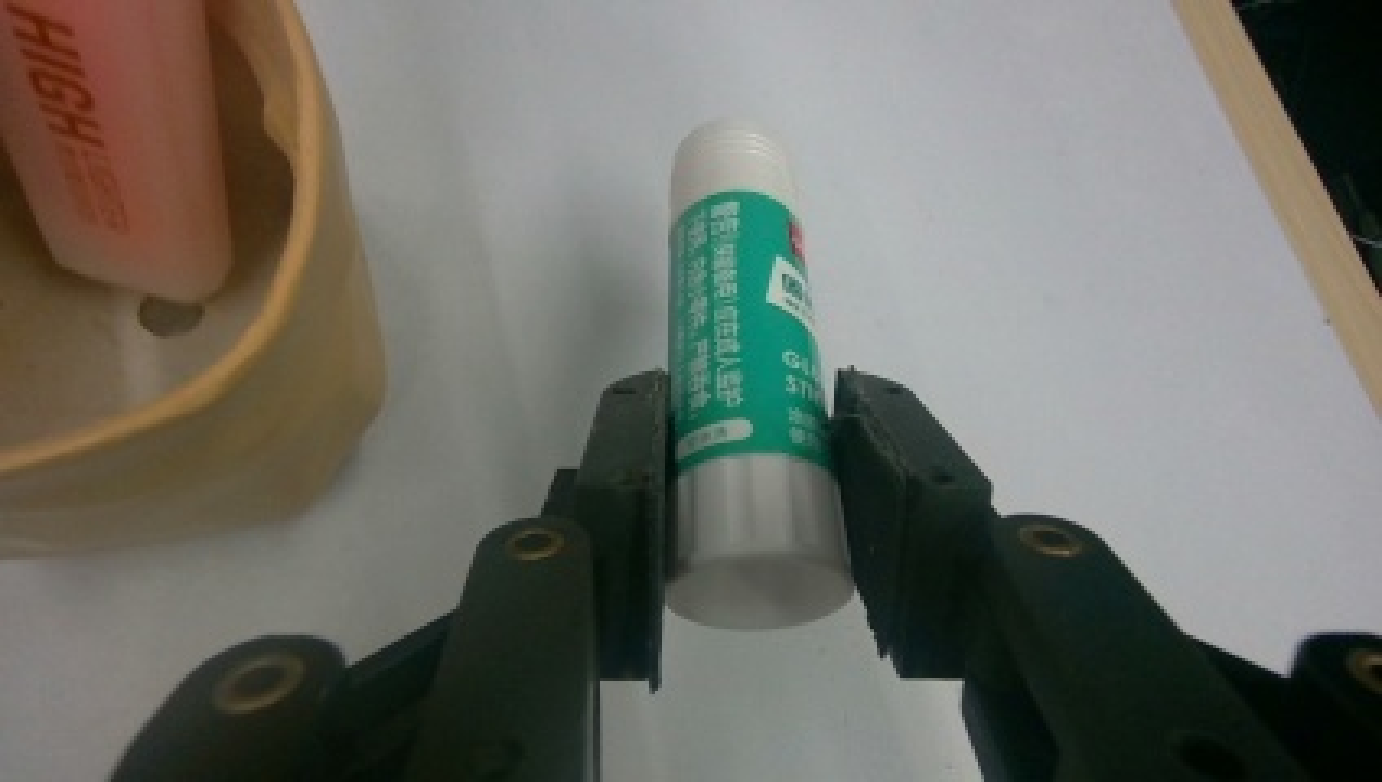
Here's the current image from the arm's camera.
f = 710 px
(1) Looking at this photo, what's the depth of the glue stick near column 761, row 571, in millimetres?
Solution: Close to 79 millimetres.
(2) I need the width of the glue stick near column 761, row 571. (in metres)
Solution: 0.02 metres
